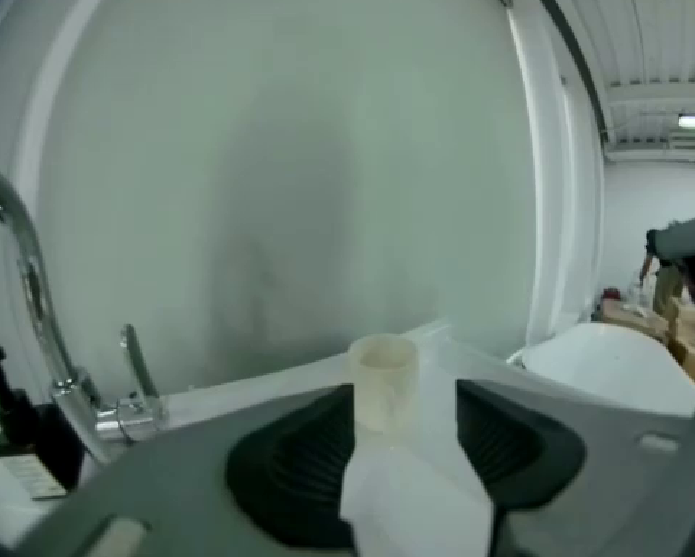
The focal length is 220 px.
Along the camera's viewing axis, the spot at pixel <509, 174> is 63.6 cm out.
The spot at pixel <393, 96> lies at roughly 40.7 cm from the camera.
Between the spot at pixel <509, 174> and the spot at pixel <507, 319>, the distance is 58.9 cm.
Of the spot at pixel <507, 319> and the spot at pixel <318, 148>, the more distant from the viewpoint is the spot at pixel <507, 319>.
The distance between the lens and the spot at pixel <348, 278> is 43.0 cm.
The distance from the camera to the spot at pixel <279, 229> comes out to 36.5 cm.
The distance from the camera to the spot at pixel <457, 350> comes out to 34.7 cm.
